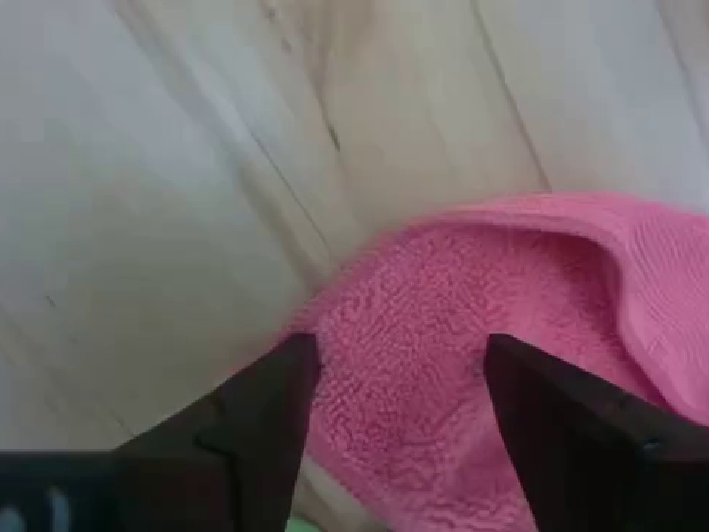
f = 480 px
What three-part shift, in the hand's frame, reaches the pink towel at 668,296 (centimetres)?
right 7.1 centimeters, up 0.5 centimeters, forward 1.8 centimeters
